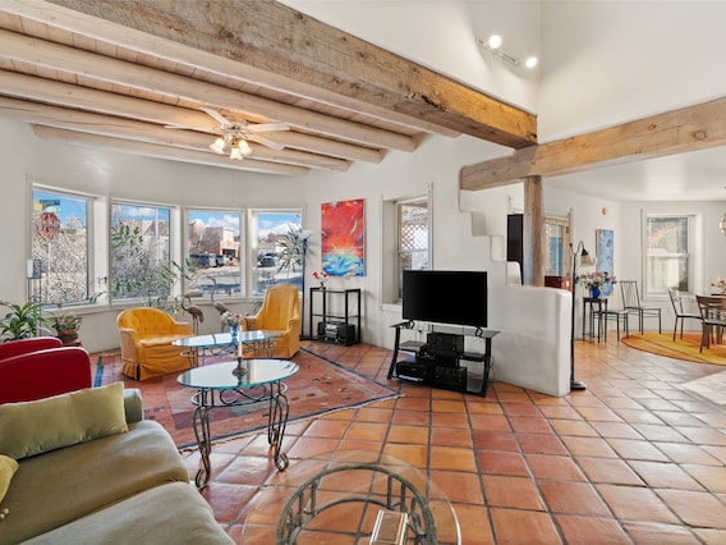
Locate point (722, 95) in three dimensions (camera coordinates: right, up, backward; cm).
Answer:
(252, 124, -255)

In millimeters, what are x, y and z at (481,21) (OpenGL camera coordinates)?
(994, 2101, -3146)

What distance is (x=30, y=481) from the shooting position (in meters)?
1.61

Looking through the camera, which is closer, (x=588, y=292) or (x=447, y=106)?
(x=447, y=106)

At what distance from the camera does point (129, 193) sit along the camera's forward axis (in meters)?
5.88

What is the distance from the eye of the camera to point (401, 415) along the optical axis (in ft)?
10.6

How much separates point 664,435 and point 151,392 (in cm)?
454

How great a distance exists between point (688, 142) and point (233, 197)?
6.16 m

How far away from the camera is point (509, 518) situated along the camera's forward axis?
1.89m

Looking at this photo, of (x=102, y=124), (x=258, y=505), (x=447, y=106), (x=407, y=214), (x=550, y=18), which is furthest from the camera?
(x=407, y=214)

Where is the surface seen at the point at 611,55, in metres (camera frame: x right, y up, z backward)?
(2.12, 1.85, -3.15)

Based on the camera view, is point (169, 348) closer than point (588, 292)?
Yes

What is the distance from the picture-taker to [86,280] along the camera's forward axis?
18.2 ft

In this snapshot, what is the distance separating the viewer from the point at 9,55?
2785 millimetres

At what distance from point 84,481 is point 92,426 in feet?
1.46

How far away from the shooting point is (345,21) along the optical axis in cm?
242

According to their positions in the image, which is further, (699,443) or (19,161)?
(19,161)

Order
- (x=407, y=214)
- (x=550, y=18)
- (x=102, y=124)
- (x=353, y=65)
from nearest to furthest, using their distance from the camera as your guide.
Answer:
(x=353, y=65) < (x=550, y=18) < (x=102, y=124) < (x=407, y=214)

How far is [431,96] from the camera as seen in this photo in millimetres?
2825

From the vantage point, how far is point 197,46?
2.07 m

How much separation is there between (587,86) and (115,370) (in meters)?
5.85

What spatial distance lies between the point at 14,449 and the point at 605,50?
4.74 meters

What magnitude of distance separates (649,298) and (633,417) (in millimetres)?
5291
